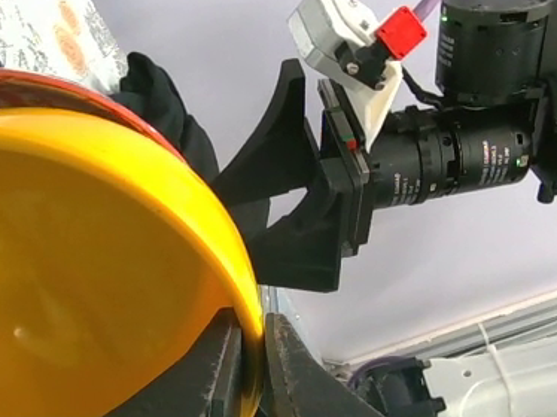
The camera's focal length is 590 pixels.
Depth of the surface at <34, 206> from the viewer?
~0.153 m.
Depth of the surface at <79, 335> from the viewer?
~0.166 m.
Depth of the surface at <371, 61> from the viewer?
~0.287 m.
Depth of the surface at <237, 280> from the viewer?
~0.122 m.
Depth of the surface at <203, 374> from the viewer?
~0.097 m.
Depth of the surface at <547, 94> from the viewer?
~0.348 m.
